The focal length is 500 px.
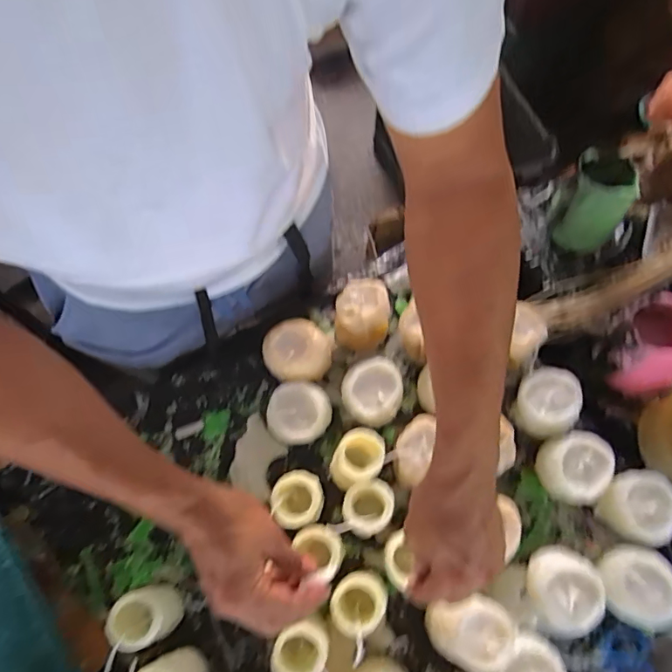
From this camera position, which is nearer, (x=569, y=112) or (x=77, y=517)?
(x=77, y=517)

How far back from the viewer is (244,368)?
27.39 inches

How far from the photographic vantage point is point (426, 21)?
27.6cm

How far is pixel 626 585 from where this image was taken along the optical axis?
52.0cm

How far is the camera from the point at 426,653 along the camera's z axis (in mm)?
557

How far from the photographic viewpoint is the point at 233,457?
64.0 centimetres

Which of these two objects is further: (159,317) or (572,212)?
(572,212)

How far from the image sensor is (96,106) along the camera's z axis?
0.829 feet

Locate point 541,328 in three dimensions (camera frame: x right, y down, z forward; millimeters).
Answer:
(251, -8, 617)

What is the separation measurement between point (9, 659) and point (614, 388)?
810 millimetres

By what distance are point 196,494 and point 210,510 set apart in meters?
0.017

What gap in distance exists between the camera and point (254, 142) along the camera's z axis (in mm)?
303

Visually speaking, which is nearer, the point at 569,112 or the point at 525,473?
the point at 525,473

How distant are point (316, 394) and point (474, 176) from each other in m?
0.323

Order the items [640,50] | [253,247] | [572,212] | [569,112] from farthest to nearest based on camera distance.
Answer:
1. [569,112]
2. [640,50]
3. [572,212]
4. [253,247]

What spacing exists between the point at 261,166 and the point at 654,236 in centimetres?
66.6

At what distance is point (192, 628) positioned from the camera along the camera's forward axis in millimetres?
576

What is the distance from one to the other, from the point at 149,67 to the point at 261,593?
35.5cm

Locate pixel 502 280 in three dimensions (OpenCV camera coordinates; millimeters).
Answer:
(131, -43, 401)

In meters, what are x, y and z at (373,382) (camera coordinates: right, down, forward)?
(0.046, 0.058, 0.611)

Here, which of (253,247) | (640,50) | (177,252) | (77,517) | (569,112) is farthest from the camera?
(569,112)

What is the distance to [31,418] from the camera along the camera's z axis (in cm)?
38.2

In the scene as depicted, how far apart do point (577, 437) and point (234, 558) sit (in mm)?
428
